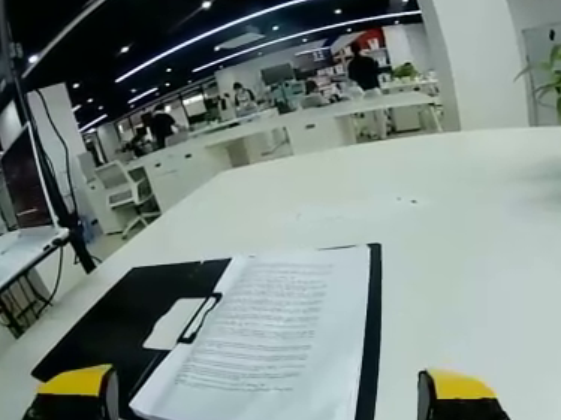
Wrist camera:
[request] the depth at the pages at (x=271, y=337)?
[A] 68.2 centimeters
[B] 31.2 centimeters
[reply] [B]
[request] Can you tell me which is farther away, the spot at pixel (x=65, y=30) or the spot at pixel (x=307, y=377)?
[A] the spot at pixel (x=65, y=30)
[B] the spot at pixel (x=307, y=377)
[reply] [A]
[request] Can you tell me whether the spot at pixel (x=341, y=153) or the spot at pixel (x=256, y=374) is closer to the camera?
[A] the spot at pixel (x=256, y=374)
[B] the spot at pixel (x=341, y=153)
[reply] [A]
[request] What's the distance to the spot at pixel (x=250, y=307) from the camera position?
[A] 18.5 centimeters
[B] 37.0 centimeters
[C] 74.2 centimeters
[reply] [B]
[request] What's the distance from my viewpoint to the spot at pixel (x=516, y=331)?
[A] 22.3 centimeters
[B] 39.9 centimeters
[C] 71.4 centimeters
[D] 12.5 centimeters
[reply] [A]
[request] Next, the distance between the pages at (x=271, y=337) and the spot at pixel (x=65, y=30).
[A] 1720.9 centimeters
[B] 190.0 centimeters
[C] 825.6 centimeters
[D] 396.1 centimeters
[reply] [D]
